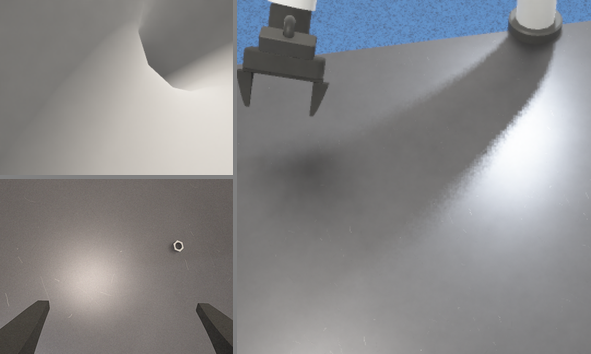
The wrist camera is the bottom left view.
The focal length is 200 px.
[request] What's the as-the-crow-flies distance from the nut at (179, 245) to the point at (102, 326)? A rough figure will do. Spell it out.
[reply] Ten centimetres.
[request] From where this photo was taken, how far away is the nut at (179, 245)? A rough figure will do. Spell it out.
[reply] Nineteen centimetres.
[request] I want to know how far the point at (61, 336) is from the camera. A rough figure will do. Spell it out.
[reply] Sixteen centimetres.
[request] How far is the point at (84, 288) from me, looking through this camera? A rough figure will do. Spell it out.
[reply] Seventeen centimetres.
[request] Tell me the distance from the camera to the point at (162, 251). A rough figure will do. Spell it out.
[reply] Nineteen centimetres.
[request] Could you work out the distance between the point at (204, 279) and the point at (162, 251)? A rough figure will do. Spell it out.
[reply] Five centimetres.
[request] distance from the point at (61, 336) to the point at (88, 256)? A rough figure will do. Spell it out.
[reply] Seven centimetres.
